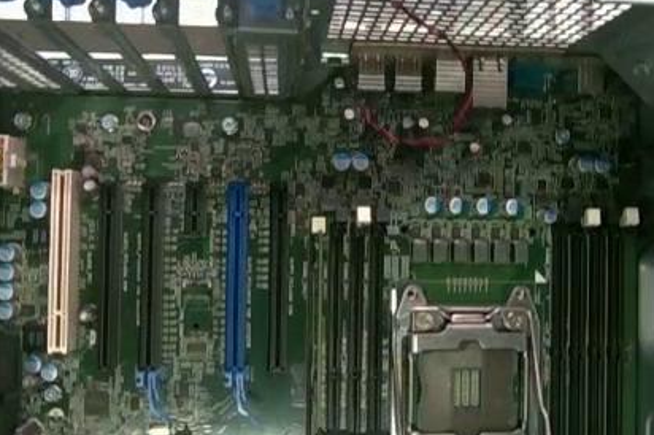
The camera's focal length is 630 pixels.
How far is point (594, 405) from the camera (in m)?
0.320
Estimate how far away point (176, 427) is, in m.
0.308
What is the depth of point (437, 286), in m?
0.319
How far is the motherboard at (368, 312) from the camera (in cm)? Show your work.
Real span ≈ 30.9 cm
Edge pixels: (3, 336), (621, 296)
Apparent span = √((621 − 3)² + (336 − 296)²) = 619 px
Depth = focal length × real span ÷ apparent span = 630 × 30.9 ÷ 619 = 31.4 cm
